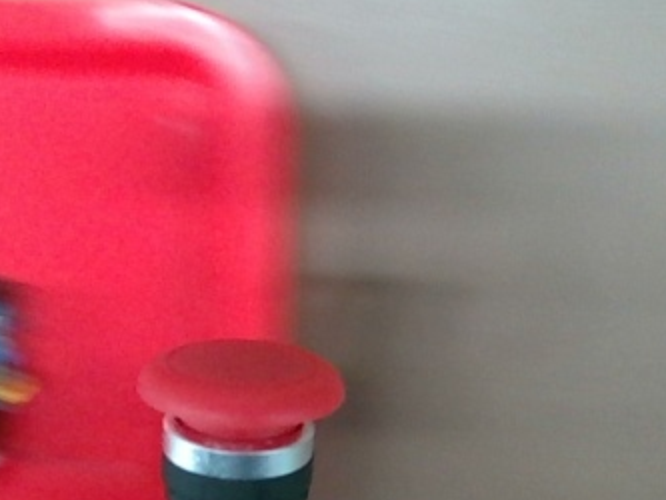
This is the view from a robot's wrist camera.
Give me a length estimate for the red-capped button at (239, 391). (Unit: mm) 38 millimeters
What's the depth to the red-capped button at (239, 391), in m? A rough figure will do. 0.14 meters
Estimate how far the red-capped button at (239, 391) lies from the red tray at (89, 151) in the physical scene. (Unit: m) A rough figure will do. 0.16 meters
